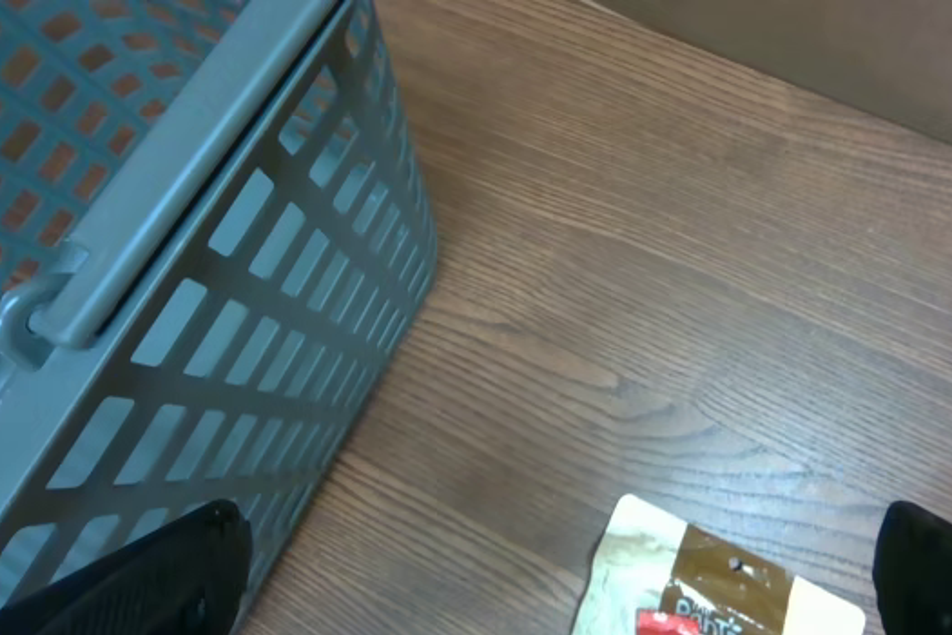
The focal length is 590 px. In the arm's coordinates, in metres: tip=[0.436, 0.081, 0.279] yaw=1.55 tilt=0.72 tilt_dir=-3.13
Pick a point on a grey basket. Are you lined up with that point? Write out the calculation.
Grey basket: pixel (196, 334)
Where the gripper would land if it went straight down: (563, 502)
Error right in the image ~ -0.103 m
Error up in the image ~ 0.048 m
Image right, in the arm's axes = (cos(yaw), sin(yaw)) = (cos(1.55), sin(1.55)) = (0.021, 1.000)
Image up, in the arm's axes = (-sin(yaw), cos(yaw)) = (-1.000, 0.021)
Move = error right * image right + error up * image up = -0.103 * (0.021, 1.000) + 0.048 * (-1.000, 0.021) = (-0.050, -0.102) m
New position = tip + move = (0.436, 0.081) + (-0.050, -0.102) = (0.386, -0.021) m
Length of the move = sqrt((-0.050)**2 + (-0.102)**2) = 0.114 m
Lined up (within 0.02 m)? 0.114 >= 0.02, so no
